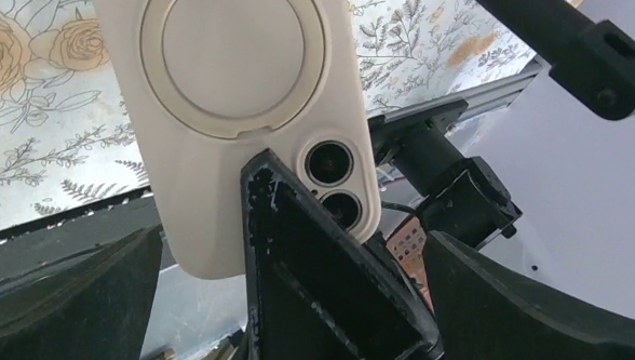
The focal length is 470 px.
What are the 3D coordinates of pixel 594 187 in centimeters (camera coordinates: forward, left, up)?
(71.7, -42.1, -1.1)

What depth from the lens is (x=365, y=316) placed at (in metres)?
0.15

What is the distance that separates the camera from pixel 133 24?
132 millimetres

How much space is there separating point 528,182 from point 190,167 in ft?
2.45

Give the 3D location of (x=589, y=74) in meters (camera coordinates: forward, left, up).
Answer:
(0.149, -0.086, 0.033)

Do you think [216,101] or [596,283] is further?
[596,283]

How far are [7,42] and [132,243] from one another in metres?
0.10

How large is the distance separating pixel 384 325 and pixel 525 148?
2.311 ft

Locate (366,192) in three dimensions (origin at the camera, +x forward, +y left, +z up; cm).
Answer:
(16.5, -1.7, -0.5)

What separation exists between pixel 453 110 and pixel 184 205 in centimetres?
45.9

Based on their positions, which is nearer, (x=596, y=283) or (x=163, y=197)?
(x=163, y=197)

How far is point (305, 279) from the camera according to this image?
0.509 ft

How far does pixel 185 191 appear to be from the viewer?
156 millimetres

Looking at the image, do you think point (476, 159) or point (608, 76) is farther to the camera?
point (476, 159)

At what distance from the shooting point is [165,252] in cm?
38.1

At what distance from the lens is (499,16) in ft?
0.55

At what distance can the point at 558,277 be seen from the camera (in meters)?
0.80

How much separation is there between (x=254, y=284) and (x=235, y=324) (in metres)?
0.65

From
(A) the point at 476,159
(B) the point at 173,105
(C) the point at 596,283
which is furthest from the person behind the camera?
(C) the point at 596,283

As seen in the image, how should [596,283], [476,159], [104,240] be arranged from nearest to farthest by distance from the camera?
[104,240], [476,159], [596,283]

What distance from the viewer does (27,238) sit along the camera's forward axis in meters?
0.26

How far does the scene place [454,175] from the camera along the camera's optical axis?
1.582 ft

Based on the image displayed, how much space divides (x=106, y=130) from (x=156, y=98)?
0.11 meters
